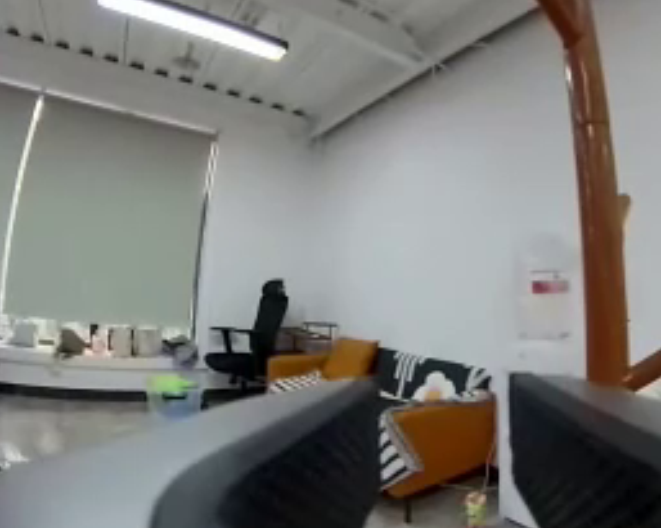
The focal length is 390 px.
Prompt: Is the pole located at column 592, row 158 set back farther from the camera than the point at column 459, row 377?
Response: nope

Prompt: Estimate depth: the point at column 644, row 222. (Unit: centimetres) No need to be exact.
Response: 127 centimetres

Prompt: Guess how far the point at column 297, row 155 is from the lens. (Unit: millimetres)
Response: 3984 millimetres

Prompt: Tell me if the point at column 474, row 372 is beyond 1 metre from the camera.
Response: yep

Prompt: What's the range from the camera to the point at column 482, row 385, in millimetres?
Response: 1951 millimetres

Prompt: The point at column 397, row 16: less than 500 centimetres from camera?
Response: yep

